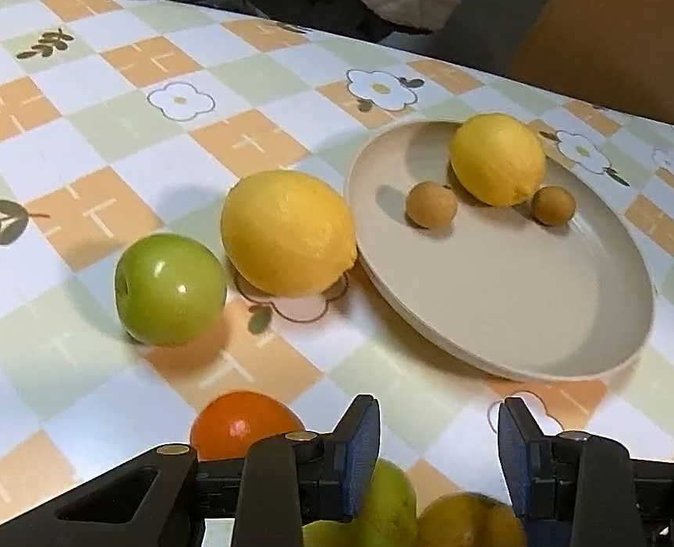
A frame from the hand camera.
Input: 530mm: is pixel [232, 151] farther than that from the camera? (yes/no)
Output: No
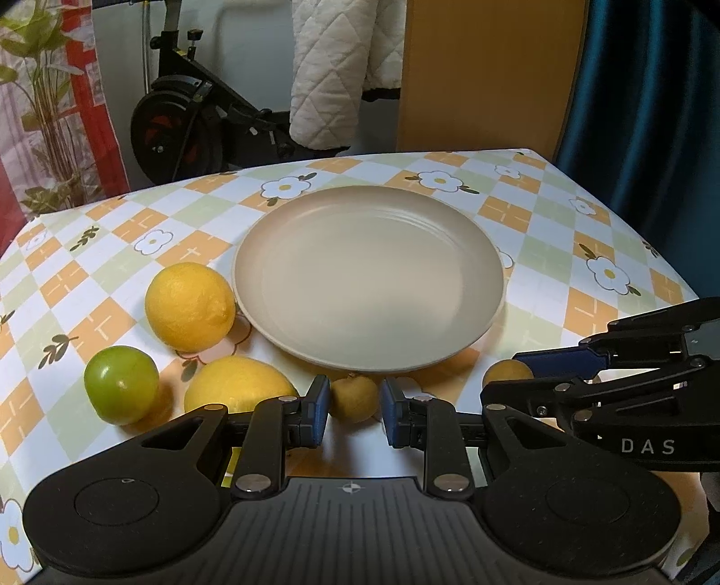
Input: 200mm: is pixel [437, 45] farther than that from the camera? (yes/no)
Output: Yes
